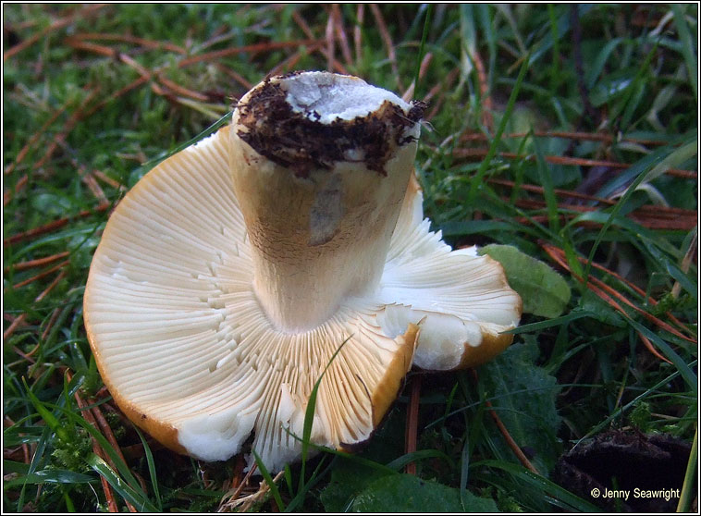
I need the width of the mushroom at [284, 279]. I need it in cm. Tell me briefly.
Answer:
I'd say 8.4 cm.
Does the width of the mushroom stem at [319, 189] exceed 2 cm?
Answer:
Yes
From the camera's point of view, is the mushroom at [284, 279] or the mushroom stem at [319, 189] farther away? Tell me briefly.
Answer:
It's the mushroom.
